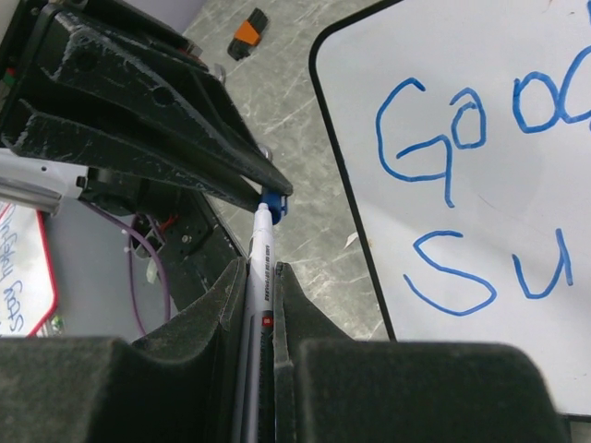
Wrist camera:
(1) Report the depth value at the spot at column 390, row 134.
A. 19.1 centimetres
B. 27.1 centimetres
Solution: B.
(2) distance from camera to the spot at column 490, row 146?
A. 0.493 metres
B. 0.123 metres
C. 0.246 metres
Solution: C.
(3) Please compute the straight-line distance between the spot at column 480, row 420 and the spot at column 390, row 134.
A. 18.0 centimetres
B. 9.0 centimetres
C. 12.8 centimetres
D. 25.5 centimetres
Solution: D.
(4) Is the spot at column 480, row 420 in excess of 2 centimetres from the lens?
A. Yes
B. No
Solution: A.
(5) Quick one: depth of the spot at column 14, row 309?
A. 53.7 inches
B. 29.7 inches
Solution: B.
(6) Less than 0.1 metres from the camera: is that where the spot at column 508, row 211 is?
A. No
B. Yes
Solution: A.
